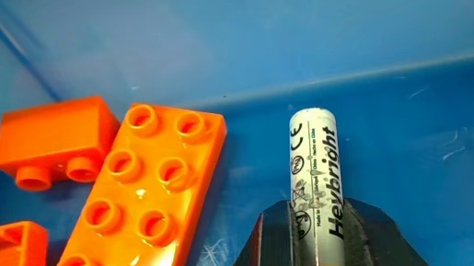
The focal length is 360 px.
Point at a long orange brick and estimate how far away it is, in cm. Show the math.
Position in the image: (139, 209)
Edge pixels: (90, 193), (196, 226)
Size in the image = sqrt((196 - 90)^2 + (226 - 193)^2) = 111 px
Physical size ≈ 3.1 cm
Depth = focal length * physical size / size in the image = 360 * 3.1 / 111 = 10.1 cm
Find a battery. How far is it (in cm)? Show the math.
Position in the image: (316, 188)
Edge pixels: (291, 192), (342, 190)
Size in the image = sqrt((342 - 291)^2 + (192 - 190)^2) = 51 px
Physical size ≈ 1.4 cm
Depth = focal length * physical size / size in the image = 360 * 1.4 / 51 = 9.9 cm
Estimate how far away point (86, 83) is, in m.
0.110
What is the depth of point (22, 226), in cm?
9.6
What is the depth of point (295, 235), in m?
0.080
